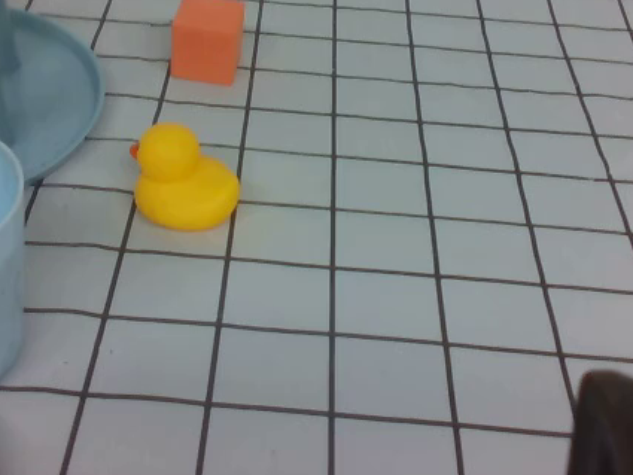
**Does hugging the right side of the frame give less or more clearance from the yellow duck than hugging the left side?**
more

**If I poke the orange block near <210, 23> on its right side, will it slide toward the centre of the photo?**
no

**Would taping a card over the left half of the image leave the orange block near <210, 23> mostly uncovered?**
no

